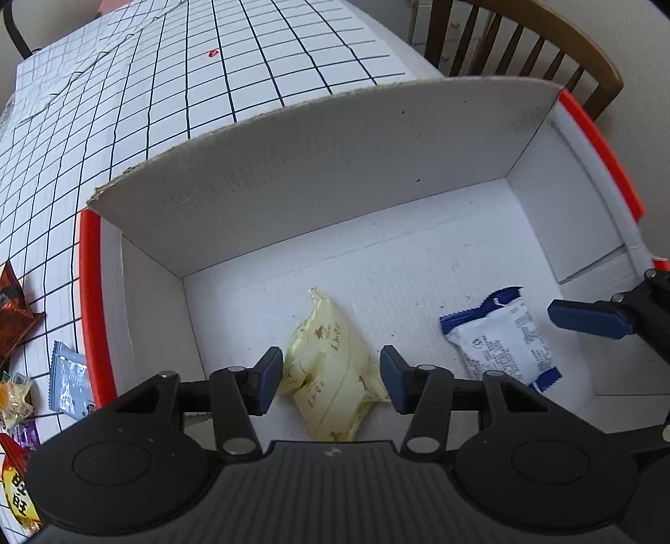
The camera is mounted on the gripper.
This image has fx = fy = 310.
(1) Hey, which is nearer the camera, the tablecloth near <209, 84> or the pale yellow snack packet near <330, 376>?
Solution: The pale yellow snack packet
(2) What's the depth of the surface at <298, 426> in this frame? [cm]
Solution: 18.1 centimeters
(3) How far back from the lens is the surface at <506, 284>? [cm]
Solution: 20.5 centimeters
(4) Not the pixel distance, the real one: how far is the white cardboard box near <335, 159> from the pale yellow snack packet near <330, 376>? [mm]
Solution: 111 millimeters
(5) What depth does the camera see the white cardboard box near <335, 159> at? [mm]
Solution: 156 millimeters
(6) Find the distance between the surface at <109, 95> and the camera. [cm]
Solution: 29.5 centimeters
